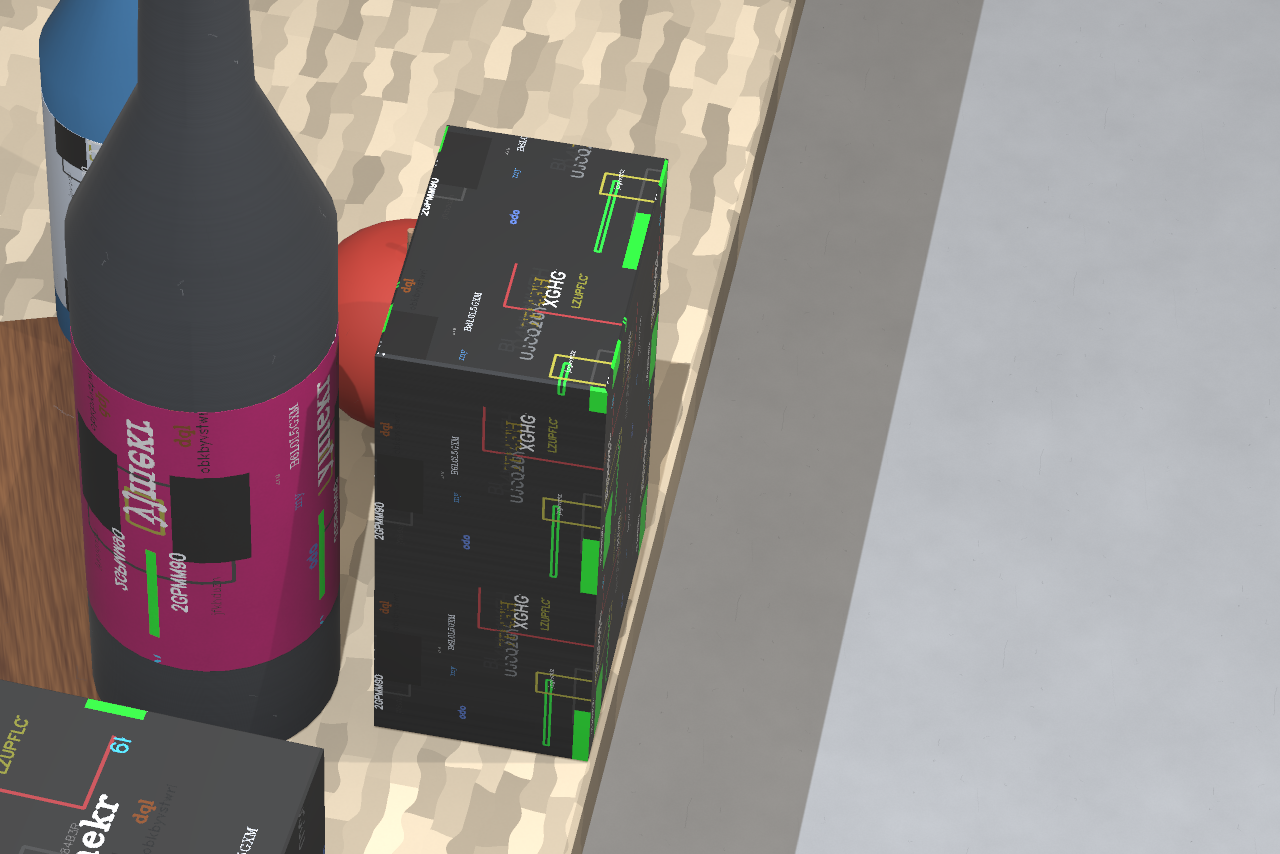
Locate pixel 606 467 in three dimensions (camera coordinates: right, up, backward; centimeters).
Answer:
(-1.0, -1.2, -134.2)

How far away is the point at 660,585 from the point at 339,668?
3.968 ft

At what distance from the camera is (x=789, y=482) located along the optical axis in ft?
8.894

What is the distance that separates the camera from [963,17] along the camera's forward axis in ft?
9.837

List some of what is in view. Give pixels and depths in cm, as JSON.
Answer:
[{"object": "box", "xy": [515, 440], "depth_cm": 133.2}]

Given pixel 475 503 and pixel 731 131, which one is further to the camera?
pixel 731 131

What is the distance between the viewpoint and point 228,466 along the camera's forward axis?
4.367ft

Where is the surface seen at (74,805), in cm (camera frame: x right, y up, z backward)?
(-15.4, -10.3, -128.2)

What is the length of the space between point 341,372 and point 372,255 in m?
0.038

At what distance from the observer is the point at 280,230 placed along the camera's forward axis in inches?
50.74

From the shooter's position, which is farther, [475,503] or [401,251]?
[401,251]

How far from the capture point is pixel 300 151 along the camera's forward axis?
130.5 centimetres

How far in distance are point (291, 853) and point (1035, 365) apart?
154.4 centimetres

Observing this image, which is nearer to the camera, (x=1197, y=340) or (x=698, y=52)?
(x=698, y=52)

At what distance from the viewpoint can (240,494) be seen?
1341 mm

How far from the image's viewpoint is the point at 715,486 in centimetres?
270.6

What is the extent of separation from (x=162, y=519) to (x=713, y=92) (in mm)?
363

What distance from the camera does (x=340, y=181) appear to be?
5.251 ft
